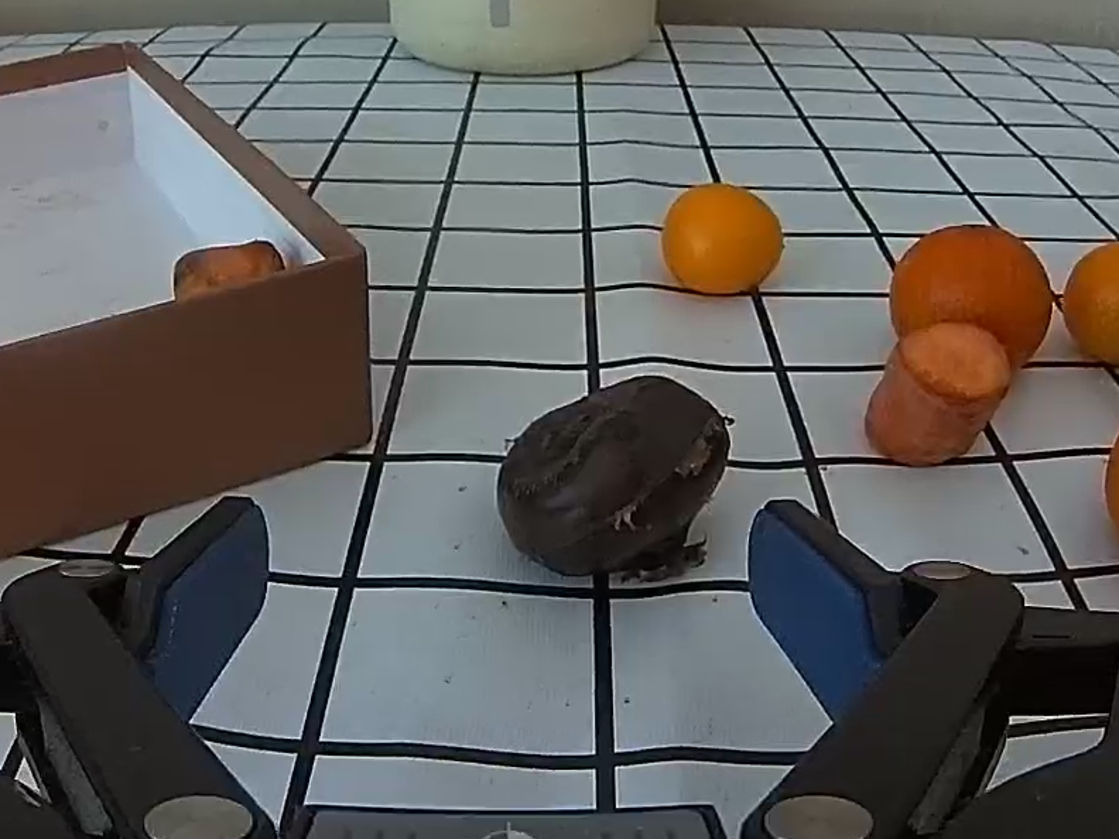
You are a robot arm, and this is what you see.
The width across the dark fruit at (599, 489) works out to 1.6 inches.
